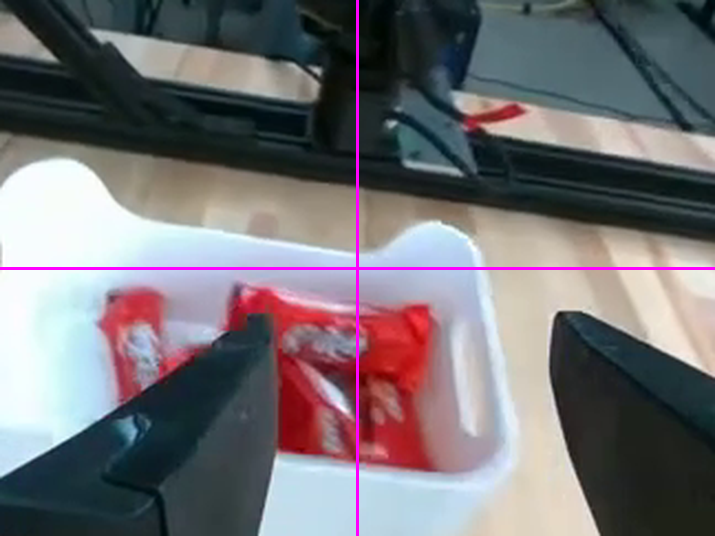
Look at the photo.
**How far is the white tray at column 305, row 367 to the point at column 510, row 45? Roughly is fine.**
304 cm.

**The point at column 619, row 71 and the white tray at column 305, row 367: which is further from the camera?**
The point at column 619, row 71.

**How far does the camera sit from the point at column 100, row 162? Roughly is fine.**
45 cm.

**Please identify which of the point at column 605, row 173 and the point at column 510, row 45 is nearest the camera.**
The point at column 605, row 173.

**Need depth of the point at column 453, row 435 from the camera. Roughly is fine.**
28 cm.

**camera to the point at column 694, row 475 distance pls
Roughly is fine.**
7 cm.

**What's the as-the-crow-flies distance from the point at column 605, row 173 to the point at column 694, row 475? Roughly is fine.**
49 cm.

